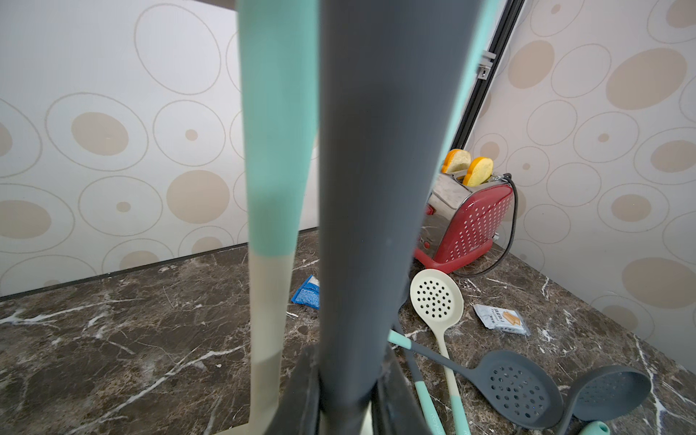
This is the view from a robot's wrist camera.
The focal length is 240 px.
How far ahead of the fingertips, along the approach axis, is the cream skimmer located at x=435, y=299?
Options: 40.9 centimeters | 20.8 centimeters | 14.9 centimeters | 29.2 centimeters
29.2 centimeters
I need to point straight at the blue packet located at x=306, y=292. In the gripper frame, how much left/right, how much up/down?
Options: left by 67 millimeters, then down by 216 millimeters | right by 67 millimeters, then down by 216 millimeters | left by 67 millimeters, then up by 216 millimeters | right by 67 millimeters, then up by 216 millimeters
left by 67 millimeters, then down by 216 millimeters
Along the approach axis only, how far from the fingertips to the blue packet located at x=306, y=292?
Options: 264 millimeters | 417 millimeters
264 millimeters
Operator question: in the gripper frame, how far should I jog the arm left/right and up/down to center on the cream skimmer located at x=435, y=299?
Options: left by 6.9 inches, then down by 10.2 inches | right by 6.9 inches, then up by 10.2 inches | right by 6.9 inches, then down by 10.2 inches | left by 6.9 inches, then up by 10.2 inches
right by 6.9 inches, then down by 10.2 inches
